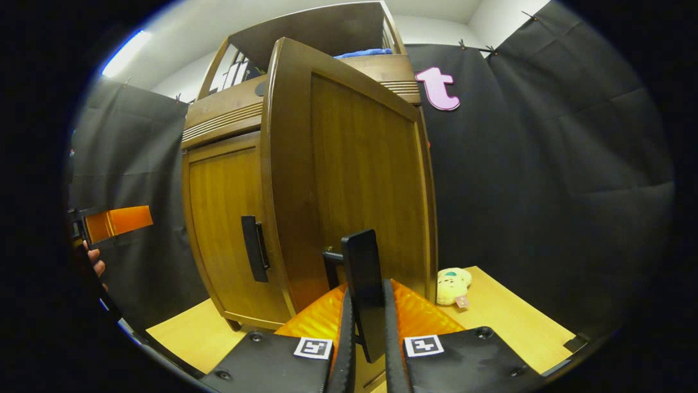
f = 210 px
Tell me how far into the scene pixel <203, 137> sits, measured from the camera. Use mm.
362
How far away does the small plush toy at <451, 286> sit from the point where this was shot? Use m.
0.569
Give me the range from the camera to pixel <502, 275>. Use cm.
76.5
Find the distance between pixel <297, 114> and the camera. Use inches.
6.0
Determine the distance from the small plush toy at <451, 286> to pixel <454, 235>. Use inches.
13.4
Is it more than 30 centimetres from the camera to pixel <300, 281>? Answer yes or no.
No
